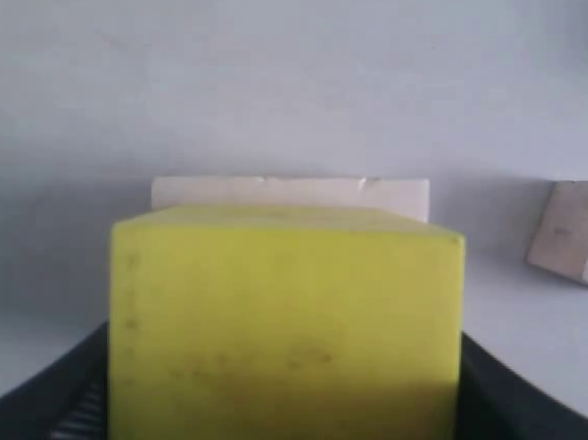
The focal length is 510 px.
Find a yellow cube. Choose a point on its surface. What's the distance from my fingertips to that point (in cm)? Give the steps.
Where the fingertips would meet: at (287, 343), depth ≈ 12.0 cm
Yellow cube: at (284, 338), depth ≈ 8.1 cm
Ahead = object depth − fingertip depth = 8.1 − 12.0 = -3.9 cm
Right of the fingertips ≈ -0.1 cm
Down from the fingertips ≈ -1.1 cm
Distance = √(ahead² + right² + down²) = √((-3.9)² + (-0.1)² + (-1.1)²) = 4.1 cm
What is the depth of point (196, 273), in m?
0.080
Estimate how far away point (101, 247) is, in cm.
22.0
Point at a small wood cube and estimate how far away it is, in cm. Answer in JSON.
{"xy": [573, 244], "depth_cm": 19.6}
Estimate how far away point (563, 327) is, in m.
0.226
